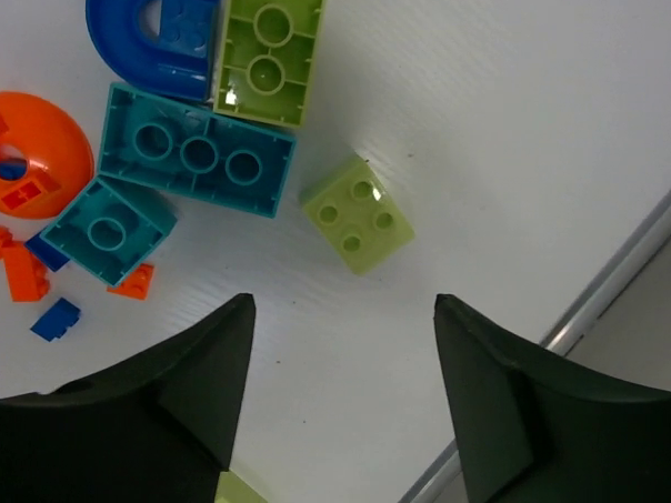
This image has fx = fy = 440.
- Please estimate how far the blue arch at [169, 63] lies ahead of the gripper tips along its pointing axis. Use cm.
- 6 centimeters more.
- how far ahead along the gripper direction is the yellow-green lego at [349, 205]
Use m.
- Approximately 0.04 meters.
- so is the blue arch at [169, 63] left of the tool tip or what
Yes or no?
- Yes
